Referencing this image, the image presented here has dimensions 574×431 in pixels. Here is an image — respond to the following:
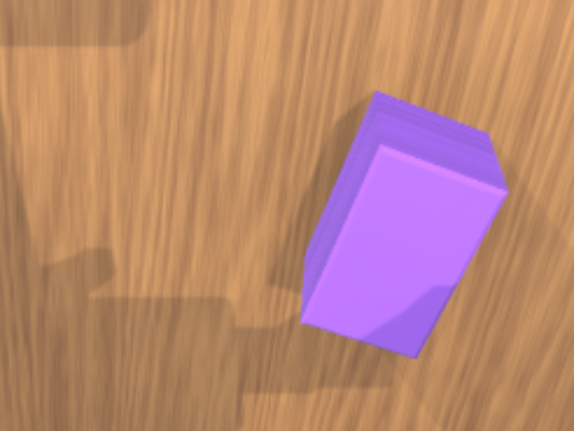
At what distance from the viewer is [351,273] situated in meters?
0.235

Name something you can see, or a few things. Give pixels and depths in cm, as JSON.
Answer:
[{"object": "block", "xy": [400, 227], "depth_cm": 22.7}]

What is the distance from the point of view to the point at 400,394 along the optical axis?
303mm

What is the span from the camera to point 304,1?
9.55 inches

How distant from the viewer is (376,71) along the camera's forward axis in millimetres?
250

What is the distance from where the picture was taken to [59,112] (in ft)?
0.858

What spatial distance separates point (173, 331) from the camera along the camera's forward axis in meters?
0.296

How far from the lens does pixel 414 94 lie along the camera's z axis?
0.829ft

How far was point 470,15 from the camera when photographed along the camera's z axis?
0.242 meters
